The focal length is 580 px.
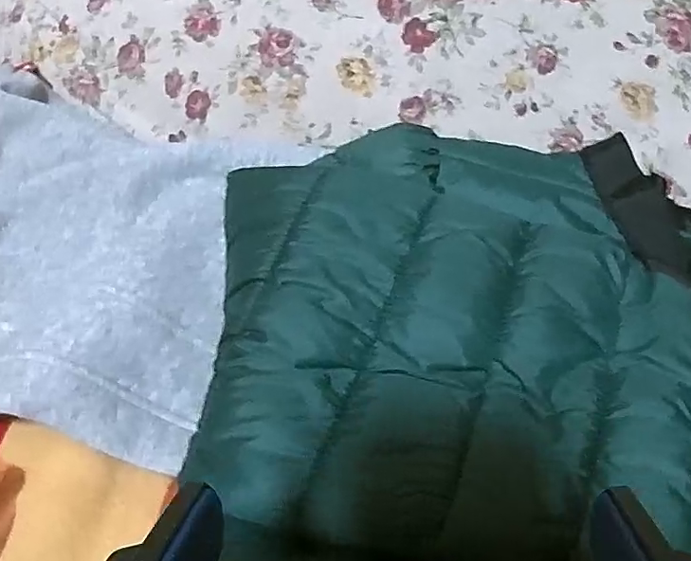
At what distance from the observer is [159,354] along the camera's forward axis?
0.25 meters

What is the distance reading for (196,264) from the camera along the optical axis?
0.944 feet

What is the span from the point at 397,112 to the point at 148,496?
253 mm

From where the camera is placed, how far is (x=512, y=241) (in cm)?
25.5

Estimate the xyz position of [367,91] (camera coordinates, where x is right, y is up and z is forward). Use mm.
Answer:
(12, 117, 348)

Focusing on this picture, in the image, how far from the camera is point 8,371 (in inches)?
8.55

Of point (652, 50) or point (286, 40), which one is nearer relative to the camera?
point (652, 50)

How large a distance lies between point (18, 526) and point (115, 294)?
11.2cm

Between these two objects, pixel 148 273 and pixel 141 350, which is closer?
pixel 141 350

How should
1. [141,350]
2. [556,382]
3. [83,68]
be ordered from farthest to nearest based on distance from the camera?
[83,68], [141,350], [556,382]

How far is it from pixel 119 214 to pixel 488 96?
0.22 m

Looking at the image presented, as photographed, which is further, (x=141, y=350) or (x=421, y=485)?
(x=141, y=350)

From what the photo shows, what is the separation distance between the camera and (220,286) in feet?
0.93

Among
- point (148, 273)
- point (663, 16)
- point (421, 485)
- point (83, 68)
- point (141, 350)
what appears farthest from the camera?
point (83, 68)

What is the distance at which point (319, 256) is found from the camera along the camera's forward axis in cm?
24.0

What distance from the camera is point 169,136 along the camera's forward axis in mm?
378

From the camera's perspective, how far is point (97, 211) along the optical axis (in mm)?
315

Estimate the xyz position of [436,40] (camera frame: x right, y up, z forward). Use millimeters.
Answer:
(52, 149, 335)

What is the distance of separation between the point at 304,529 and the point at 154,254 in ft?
0.53

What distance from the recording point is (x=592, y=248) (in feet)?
0.84

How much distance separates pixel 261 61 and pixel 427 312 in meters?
0.22

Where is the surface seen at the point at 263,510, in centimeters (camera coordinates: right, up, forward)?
(-2.9, -7.7, 18.6)
